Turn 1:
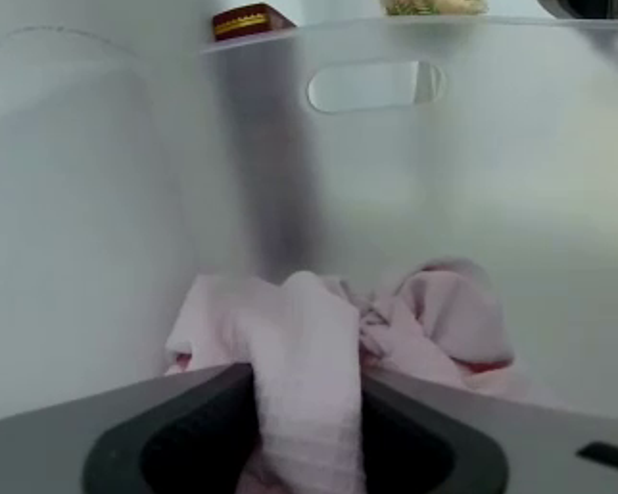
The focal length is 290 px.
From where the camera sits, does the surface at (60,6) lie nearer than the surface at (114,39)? Yep.
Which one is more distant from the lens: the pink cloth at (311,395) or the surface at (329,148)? Looks like the surface at (329,148).
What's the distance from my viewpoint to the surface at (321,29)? 137 millimeters, roughly.
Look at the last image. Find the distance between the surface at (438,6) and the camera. Roughly 221 millimeters.
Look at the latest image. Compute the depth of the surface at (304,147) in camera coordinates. 177 millimeters or so.
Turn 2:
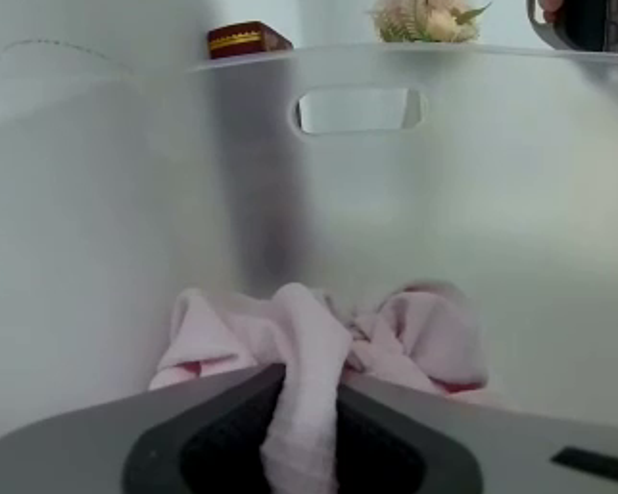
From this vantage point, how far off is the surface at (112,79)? Looks like 122 millimeters.
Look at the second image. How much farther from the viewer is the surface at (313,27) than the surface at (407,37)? Around 542 millimeters deeper.
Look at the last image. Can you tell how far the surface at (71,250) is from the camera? I'd say 108 millimeters.
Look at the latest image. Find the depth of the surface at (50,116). Depth: 89 millimeters.
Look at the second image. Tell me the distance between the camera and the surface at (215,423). Approximately 71 millimeters.
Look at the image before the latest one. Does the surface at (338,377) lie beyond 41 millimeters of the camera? Yep.
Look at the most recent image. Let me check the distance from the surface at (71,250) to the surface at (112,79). That's roughly 94 millimeters.
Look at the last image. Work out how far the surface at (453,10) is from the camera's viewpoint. Roughly 237 millimeters from the viewpoint.
